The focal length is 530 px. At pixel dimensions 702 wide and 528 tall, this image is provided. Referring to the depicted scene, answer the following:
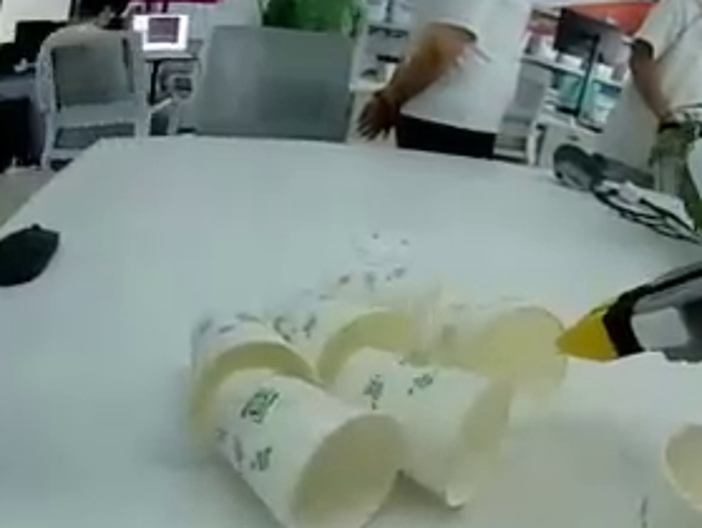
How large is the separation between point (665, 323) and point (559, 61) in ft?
12.301

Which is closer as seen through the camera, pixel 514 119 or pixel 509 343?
pixel 509 343

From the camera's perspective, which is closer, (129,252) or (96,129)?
(129,252)

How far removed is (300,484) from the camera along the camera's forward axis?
0.699ft

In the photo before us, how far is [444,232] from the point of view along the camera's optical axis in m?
0.683

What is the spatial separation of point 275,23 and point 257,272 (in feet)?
6.451

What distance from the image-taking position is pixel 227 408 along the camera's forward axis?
0.843 ft

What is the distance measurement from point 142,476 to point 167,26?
2683 millimetres

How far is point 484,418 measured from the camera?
26.8cm

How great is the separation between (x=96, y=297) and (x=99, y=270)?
0.194ft

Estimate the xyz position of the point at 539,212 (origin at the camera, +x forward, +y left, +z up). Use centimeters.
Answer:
(84.4, -30.9, 9.1)

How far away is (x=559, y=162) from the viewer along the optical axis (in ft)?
3.783

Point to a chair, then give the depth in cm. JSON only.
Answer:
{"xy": [270, 84], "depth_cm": 155.6}

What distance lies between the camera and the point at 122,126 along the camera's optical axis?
185.1 centimetres

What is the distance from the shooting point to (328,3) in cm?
211.8

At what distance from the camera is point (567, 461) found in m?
0.307

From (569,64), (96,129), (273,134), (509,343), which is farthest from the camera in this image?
(569,64)

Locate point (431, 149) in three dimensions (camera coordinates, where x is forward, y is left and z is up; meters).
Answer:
(1.348, -0.196, 0.298)
